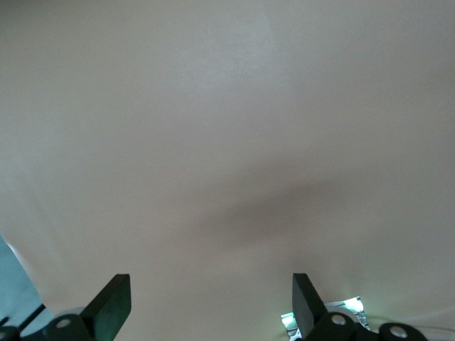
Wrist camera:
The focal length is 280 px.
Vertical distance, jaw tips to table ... 426 millimetres
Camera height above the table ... 568 millimetres
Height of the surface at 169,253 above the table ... 0 millimetres
